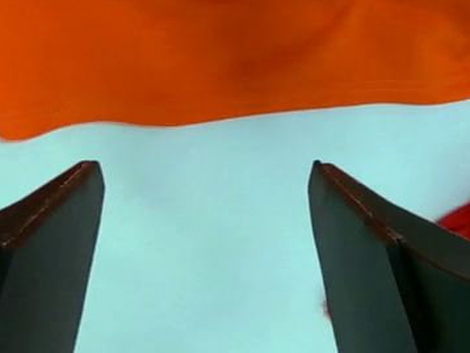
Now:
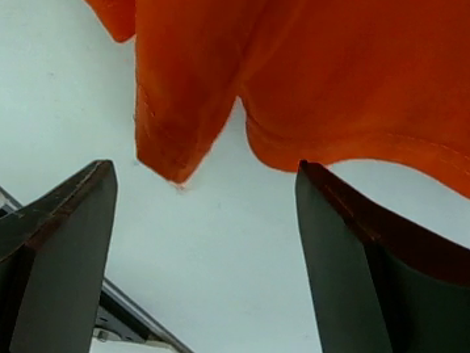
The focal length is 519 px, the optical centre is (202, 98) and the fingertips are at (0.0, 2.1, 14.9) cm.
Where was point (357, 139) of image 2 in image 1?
[70, 104]
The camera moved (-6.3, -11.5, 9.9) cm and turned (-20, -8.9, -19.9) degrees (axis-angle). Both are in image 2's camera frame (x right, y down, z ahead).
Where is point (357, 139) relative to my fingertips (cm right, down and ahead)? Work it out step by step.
In image 1: (70, 104)
Lens distortion: small
Corrected for the turn = (70, 104) rotated by (20, 8.9, 19.9) degrees = (185, -113)
Disparity in y = -113 - 139 = -252 px
Pixels from centre = -113 - 98 = -211 px
Depth = (focal length · move down - pixels from centre · move ahead) / disparity = (519 · (-11.5) - (-211) · 9.9) / (-252) = (-5968.5 - (-2088.9)) / (-252) = -3879.6 / (-252) = 15.4 cm
Right of the camera = (x - centre x) · depth / focal length = (357 - 202) · 15.4 / 519 = 4.6 cm
Down from the camera = (y - centre y) · depth / focal length = (139 - 98) · 15.4 / 519 = 1.2 cm
From the fingertips = (right, down, depth) - fingertips = (4.6, 1.2, 15.4) - (0.0, 2.1, 14.9) = (4.6, -0.9, 0.5) cm
Between the fingers? maybe
